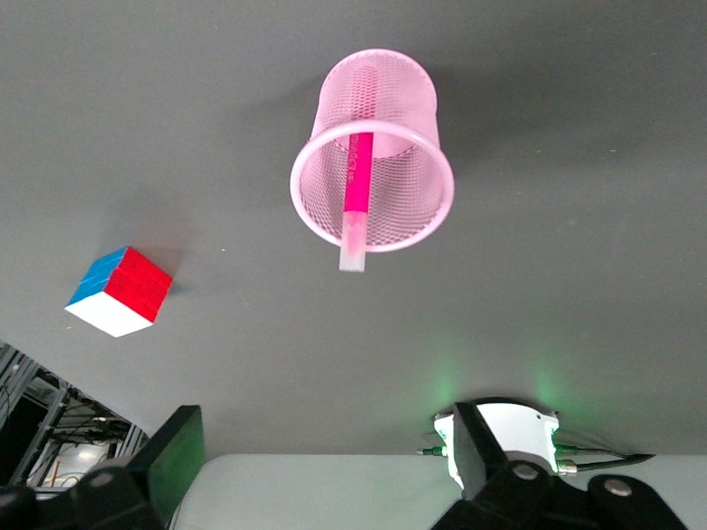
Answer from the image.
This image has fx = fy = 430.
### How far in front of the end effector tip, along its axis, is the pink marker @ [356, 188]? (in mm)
Something like 99 mm.

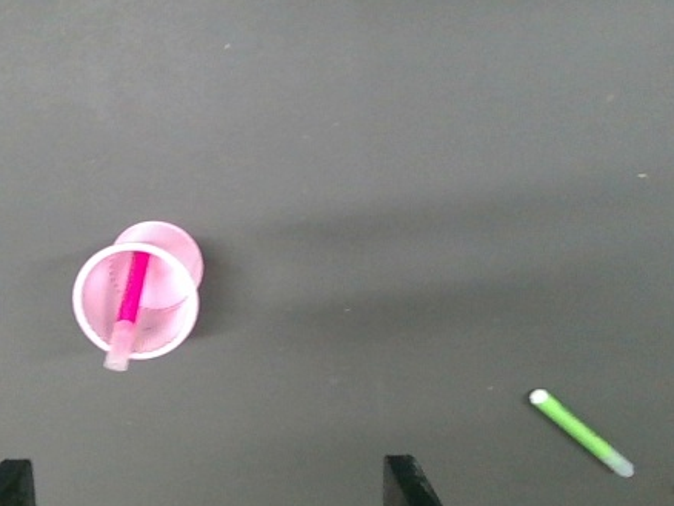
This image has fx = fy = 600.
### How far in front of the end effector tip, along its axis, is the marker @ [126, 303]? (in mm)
Something like 292 mm.

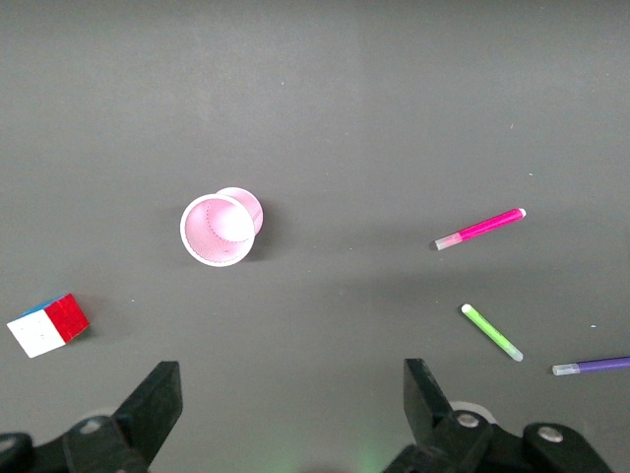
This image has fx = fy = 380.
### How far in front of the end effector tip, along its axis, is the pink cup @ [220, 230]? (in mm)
Something like 392 mm.

